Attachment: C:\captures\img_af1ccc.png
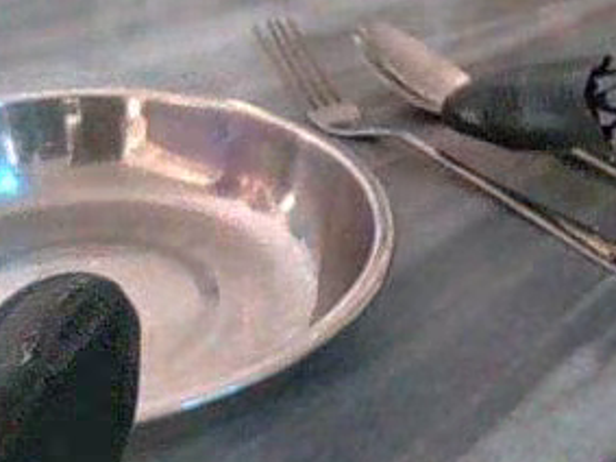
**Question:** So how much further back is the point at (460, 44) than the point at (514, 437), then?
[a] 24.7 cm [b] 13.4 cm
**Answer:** a

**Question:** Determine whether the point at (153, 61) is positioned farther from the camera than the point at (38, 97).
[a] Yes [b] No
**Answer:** a

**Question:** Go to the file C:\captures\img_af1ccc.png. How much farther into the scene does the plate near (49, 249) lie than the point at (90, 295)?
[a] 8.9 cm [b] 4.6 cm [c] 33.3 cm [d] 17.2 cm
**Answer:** d

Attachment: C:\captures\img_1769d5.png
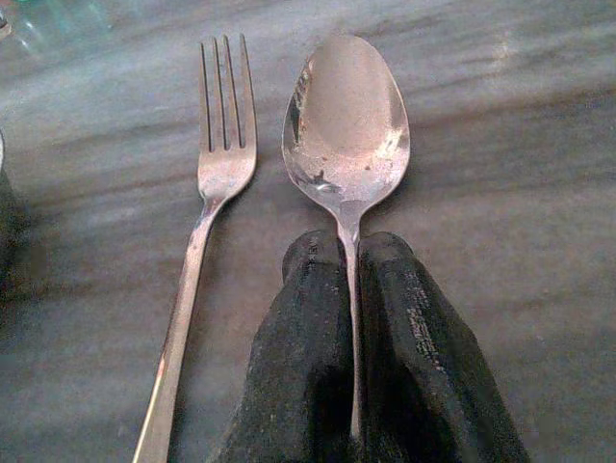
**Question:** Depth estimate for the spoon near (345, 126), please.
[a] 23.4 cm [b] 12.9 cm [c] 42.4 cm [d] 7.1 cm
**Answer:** b

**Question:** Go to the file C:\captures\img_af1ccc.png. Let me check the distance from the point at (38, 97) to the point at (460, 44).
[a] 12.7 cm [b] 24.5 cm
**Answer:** b

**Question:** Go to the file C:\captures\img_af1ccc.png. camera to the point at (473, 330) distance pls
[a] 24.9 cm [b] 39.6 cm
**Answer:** a

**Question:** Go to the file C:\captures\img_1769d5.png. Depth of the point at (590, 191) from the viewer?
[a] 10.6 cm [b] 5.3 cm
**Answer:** a

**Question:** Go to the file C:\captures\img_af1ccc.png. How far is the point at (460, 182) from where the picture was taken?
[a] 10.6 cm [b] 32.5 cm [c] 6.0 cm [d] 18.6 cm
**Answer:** b

